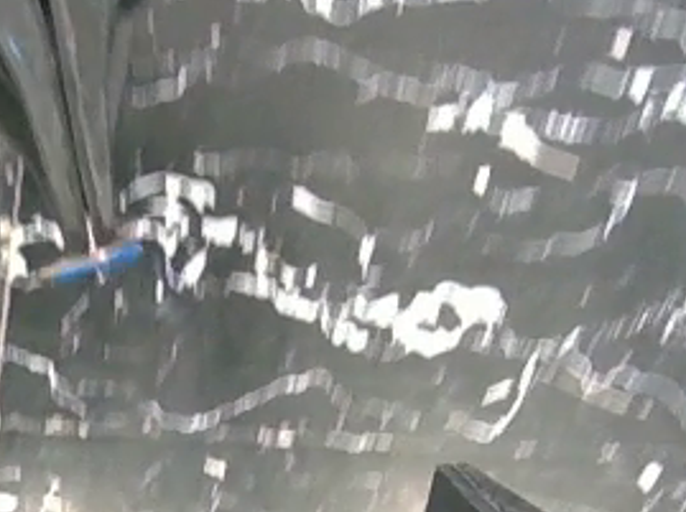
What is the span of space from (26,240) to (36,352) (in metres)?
0.05

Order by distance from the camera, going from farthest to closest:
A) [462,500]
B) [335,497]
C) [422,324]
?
[422,324] > [335,497] > [462,500]

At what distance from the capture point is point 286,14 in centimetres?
46.1

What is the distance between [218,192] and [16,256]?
0.09 m

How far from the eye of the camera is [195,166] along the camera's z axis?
0.43 metres

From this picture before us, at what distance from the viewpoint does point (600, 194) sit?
1.437 ft

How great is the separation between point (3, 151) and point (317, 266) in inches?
5.84

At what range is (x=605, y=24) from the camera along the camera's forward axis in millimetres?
469

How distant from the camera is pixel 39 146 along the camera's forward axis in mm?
232

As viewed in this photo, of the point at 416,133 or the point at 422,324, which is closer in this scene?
the point at 422,324

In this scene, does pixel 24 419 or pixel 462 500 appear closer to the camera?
pixel 462 500

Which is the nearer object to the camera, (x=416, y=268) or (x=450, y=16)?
(x=416, y=268)

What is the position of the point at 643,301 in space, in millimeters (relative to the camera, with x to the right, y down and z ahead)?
(120, 19, 422)

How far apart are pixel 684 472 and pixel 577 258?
0.09m

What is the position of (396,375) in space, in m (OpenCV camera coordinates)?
(0.021, 0.048, 0.403)

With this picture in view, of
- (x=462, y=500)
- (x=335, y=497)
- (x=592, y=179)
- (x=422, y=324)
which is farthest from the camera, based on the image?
(x=592, y=179)

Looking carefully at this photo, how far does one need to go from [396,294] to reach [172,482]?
11.9 centimetres

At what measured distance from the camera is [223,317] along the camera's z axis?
1.333 ft

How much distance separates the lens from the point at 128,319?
403 millimetres

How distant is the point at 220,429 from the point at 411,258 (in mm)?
106

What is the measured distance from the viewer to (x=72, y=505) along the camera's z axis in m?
0.37

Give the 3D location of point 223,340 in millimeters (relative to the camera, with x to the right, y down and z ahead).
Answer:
(-49, 34, 403)

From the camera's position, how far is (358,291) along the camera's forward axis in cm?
41.4
